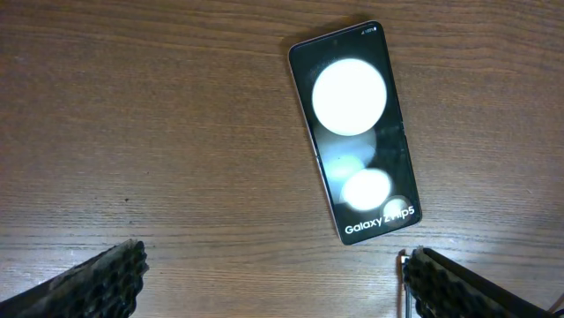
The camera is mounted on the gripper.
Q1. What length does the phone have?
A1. About 0.163 meters.

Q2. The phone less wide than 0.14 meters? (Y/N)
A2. Y.

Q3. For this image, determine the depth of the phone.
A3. About 0.206 meters.

